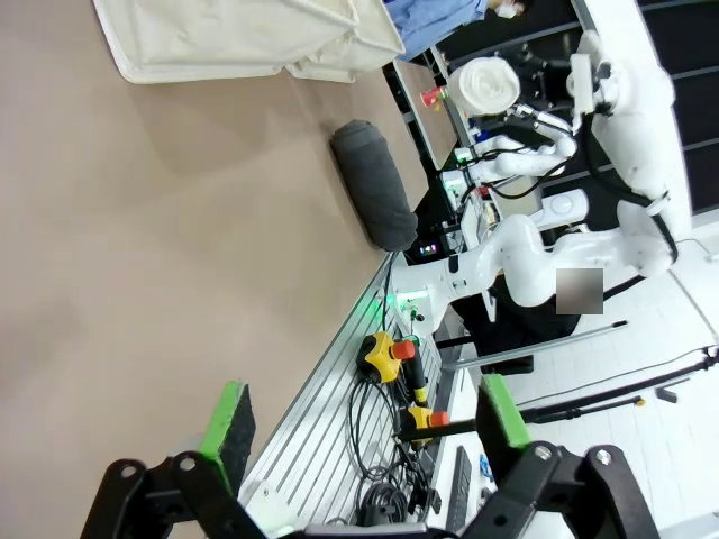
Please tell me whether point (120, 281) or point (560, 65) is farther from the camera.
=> Point (560, 65).
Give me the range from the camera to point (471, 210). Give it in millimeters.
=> 2350 mm.
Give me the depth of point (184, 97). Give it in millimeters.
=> 335 mm.
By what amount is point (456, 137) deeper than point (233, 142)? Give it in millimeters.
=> 2429 mm.
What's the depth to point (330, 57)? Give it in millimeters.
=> 533 mm.
